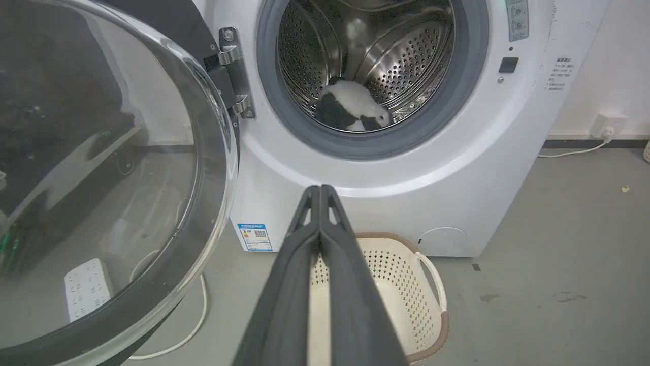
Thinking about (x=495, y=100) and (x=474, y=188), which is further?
(x=474, y=188)

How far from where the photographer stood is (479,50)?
344 mm

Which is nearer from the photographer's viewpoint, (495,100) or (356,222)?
(495,100)

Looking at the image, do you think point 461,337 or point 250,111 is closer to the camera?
point 250,111

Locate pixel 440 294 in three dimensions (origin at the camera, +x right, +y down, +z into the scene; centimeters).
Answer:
(19.4, 19.6, 41.0)

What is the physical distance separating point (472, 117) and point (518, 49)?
0.370 ft

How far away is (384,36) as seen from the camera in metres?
0.673

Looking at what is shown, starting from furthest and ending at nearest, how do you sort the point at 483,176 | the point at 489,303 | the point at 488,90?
the point at 489,303, the point at 483,176, the point at 488,90

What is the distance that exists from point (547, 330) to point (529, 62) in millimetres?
542

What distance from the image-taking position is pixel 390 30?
66.1 centimetres

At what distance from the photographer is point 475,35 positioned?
333mm

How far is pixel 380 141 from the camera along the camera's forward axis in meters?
0.467

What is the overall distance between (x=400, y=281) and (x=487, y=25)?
50.6 centimetres

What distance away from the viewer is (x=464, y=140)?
43.5 cm

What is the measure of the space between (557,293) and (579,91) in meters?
0.753

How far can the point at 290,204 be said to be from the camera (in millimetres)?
540

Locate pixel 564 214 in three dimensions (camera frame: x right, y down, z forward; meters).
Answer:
(0.738, 0.114, 0.732)

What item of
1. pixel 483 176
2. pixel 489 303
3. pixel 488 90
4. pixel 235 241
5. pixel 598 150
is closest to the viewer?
pixel 488 90

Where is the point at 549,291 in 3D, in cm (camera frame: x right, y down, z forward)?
(53.0, 26.9, 55.9)

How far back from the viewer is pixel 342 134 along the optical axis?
1.657 feet

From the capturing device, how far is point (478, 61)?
13.97 inches

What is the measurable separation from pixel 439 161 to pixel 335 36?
18.12 inches

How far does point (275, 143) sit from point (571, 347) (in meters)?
0.721
